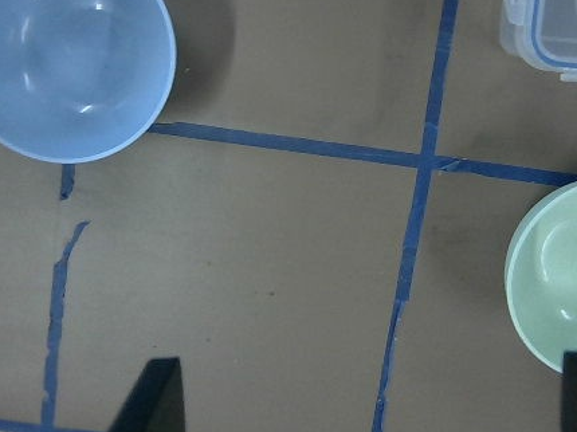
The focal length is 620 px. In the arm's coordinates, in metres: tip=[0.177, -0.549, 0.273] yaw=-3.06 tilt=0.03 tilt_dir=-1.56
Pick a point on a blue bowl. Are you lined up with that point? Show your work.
Blue bowl: at (61, 42)
Where the gripper would land: (339, 192)
Error right in the picture ≈ -0.187 m
Error up in the picture ≈ 0.110 m
Picture right, in the arm's axes = (cos(yaw), sin(yaw)) = (cos(-3.06), sin(-3.06)) = (-0.997, -0.082)
Picture up, in the arm's axes = (-sin(yaw), cos(yaw)) = (0.082, -0.997)
Move = error right * picture right + error up * picture up = -0.187 * (-0.997, -0.082) + 0.110 * (0.082, -0.997) = (0.195, -0.094) m
New position = tip + move = (0.177, -0.549) + (0.195, -0.094) = (0.372, -0.643) m
Length of the move = sqrt(0.195^2 + (-0.094)^2) = 0.216 m
Lined up (within 0.02 m)? 0.216 >= 0.02, so no
